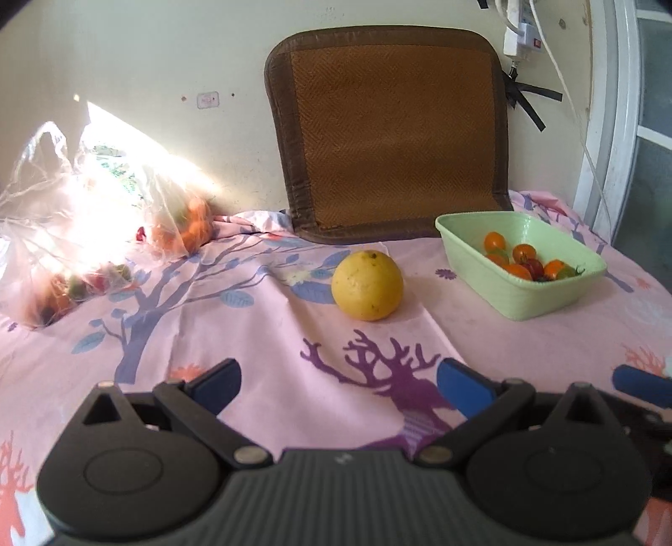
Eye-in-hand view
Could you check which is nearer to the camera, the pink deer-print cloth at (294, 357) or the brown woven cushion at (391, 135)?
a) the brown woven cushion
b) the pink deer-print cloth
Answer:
b
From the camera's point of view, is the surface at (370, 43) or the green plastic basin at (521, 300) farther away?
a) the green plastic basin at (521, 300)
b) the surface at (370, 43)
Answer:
b
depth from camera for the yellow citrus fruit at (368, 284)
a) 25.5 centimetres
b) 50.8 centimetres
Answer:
a
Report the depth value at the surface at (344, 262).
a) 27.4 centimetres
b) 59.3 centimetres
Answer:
a
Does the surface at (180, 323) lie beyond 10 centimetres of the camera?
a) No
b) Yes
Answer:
b
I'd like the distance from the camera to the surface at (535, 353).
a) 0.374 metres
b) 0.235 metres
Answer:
b
